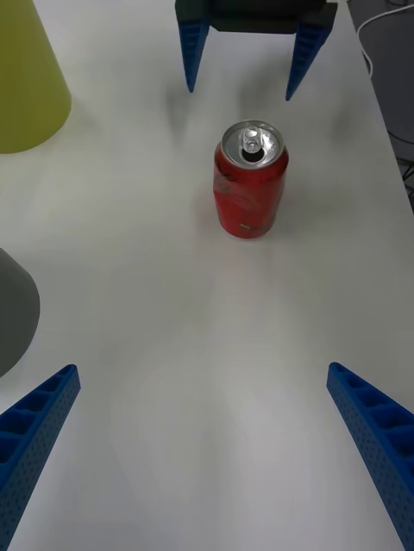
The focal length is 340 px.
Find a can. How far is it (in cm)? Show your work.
Position in the image: (249, 167)
Edge pixels: (213, 177), (284, 180)
Apparent size = √((284 - 213)² + (180 - 177)²) = 71 px
True size ≈ 6.1 cm
Distance = focal length × true size / apparent size = 340 × 6.1 / 71 = 29.2 cm
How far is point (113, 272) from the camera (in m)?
0.38
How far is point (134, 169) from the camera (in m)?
0.43
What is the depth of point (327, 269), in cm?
35.7
